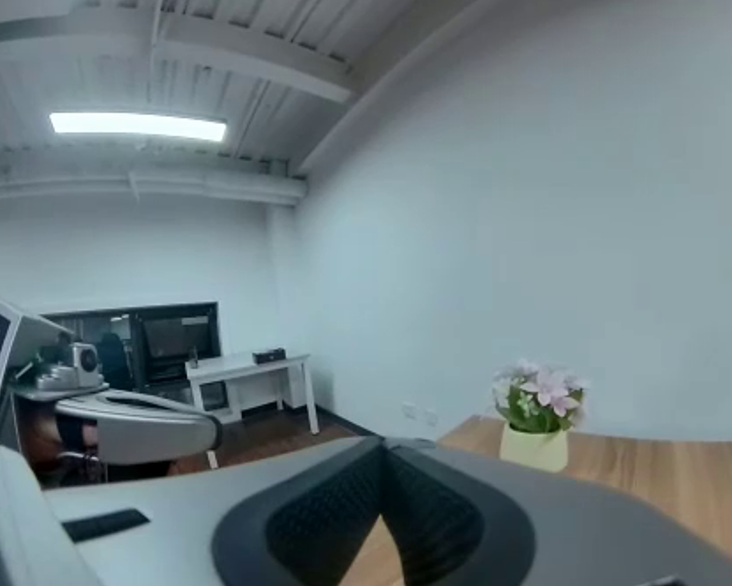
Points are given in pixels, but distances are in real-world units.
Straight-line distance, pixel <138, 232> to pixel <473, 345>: 3.27 m.
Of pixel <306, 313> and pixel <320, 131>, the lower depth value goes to pixel <320, 131>.
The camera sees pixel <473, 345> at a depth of 1.27 m.
